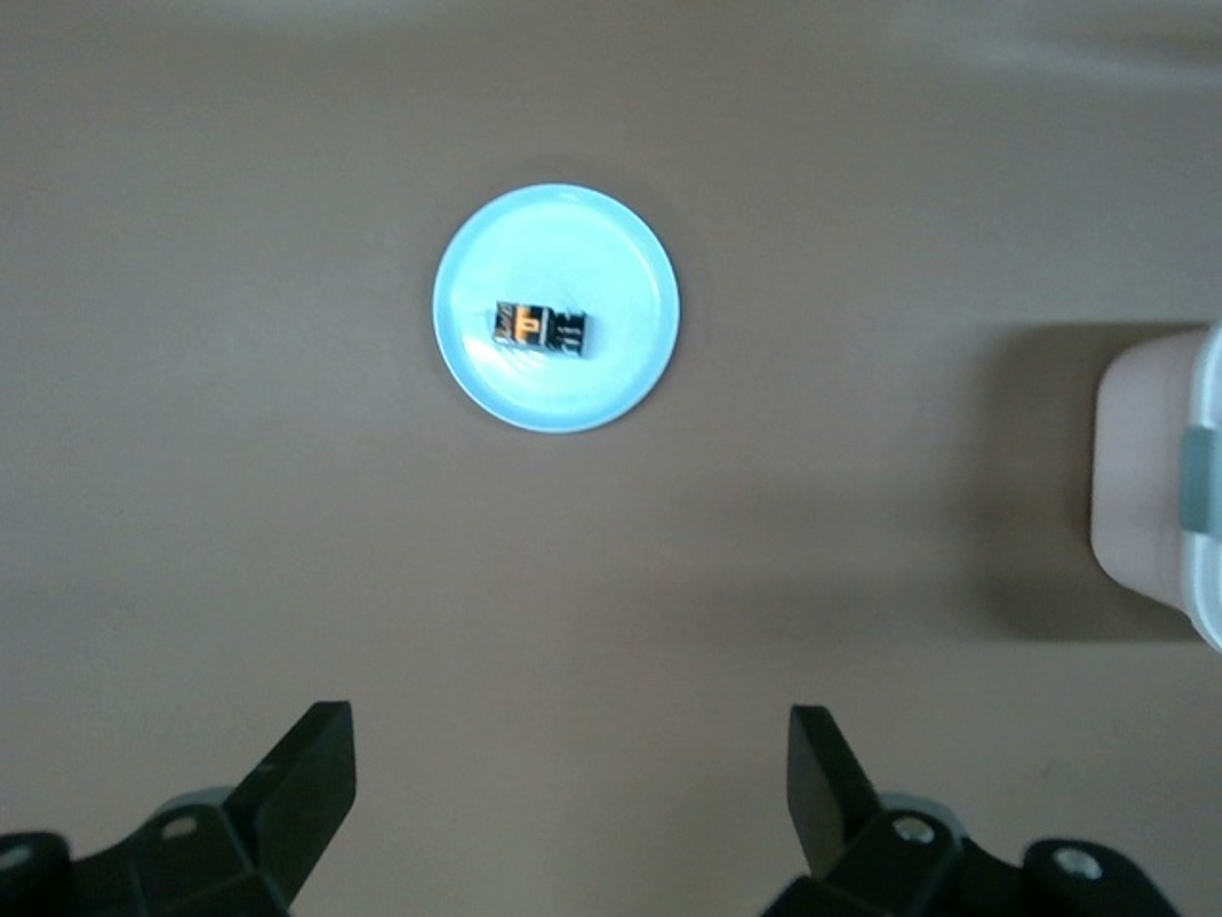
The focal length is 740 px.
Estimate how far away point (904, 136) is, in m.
0.576
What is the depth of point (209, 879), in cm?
9.0
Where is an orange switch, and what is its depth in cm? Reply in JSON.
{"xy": [543, 325], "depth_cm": 54.3}
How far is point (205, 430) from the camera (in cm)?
58.2
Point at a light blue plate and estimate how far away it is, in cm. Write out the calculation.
Position in the image: (575, 392)
Opposite edges: (432, 308), (680, 308)
Apparent span = 680 − 432 = 248 px
True span ≈ 19.0 cm
Distance = focal length × true span / apparent span = 740 × 19.0 / 248 = 56.7 cm
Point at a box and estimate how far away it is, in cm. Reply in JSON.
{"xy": [1156, 480], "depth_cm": 49.8}
